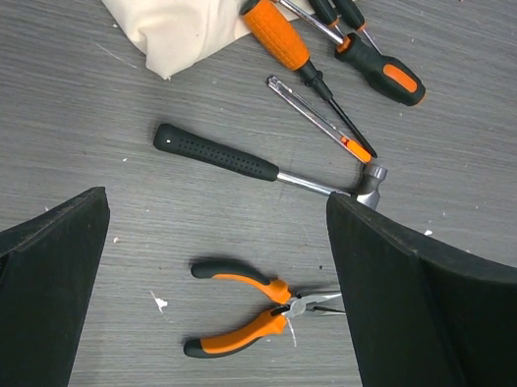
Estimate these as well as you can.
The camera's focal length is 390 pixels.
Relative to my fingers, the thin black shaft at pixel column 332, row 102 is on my right.
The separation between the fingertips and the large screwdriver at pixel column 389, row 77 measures 0.24 m.
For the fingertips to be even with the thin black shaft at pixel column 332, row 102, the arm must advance 0.17 m.
